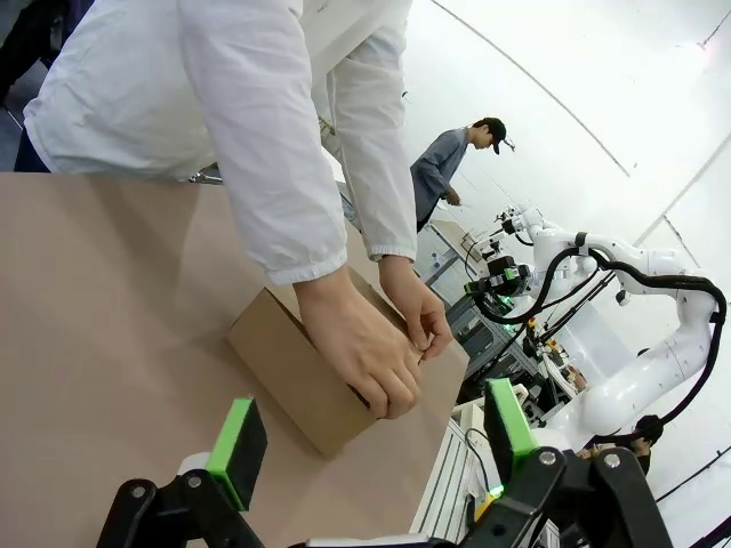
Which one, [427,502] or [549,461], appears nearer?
[549,461]

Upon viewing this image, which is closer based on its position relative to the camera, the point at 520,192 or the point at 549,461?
the point at 549,461

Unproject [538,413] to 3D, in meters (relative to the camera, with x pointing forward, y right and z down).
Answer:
(2.615, 1.196, 0.933)

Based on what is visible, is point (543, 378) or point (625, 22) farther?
point (625, 22)

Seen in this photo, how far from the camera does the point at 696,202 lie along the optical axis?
10.705ft

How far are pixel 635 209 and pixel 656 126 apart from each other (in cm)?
94.0

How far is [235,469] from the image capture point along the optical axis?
113mm

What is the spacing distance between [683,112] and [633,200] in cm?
119.4

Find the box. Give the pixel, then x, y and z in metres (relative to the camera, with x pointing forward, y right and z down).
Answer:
(298, 372), at (0.423, -0.072, 0.097)

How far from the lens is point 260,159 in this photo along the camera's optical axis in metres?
0.334

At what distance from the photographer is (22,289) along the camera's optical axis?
0.894ft

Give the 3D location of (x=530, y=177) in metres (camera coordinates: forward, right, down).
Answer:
(3.921, 1.672, -1.046)

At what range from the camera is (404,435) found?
1.888ft

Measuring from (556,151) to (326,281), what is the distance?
4.158 m

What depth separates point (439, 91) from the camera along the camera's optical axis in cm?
406.1

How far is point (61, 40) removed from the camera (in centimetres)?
144.2

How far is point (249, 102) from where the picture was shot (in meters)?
0.322

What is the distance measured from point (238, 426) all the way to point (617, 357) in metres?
2.686
